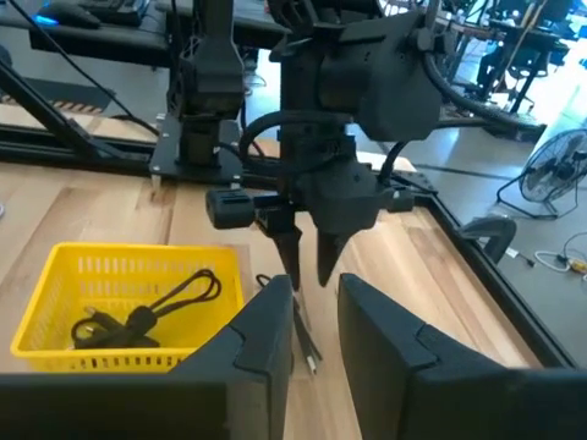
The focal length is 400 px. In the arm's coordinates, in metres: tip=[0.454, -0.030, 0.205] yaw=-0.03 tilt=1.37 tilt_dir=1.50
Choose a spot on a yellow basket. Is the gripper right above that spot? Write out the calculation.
Yellow basket: at (110, 279)
Spot straight below the gripper: below the image
Offset right in the image ≈ -0.130 m
Offset up in the image ≈ 0.188 m
Image right, in the arm's axes = (cos(yaw), sin(yaw)) = (cos(-0.03), sin(-0.03)) = (1.000, -0.030)
Image up, in the arm's axes = (-sin(yaw), cos(yaw)) = (0.030, 1.000)
Move = offset right × image right + offset up × image up = -0.130 × (1.000, -0.030) + 0.188 × (0.030, 1.000) = (-0.124, 0.192) m
Goal = tip + move = (0.454, -0.030) + (-0.124, 0.192) = (0.330, 0.162) m
Distance to move = √((-0.124)² + 0.192²) = 0.229 m
Lined up (within 0.02 m)? 0.229 ≥ 0.02, so no
